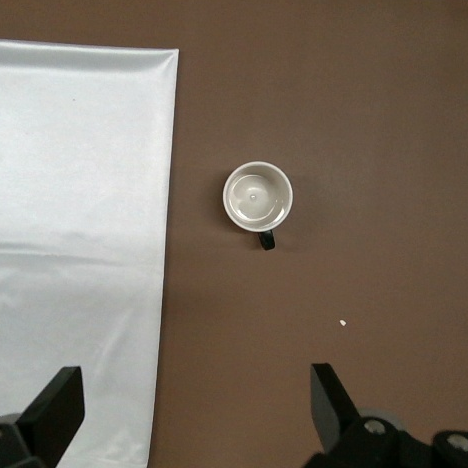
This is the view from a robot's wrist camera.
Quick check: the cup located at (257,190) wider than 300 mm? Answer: Nope.
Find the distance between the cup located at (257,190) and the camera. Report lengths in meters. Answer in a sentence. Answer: The distance from the camera to the cup located at (257,190) is 0.606 m.
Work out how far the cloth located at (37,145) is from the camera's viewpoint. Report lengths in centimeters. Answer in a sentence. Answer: The camera sees the cloth located at (37,145) at a depth of 60.4 cm.
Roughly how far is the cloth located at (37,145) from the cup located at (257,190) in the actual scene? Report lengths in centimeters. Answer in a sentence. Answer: The cloth located at (37,145) and the cup located at (257,190) are 35.2 cm apart.
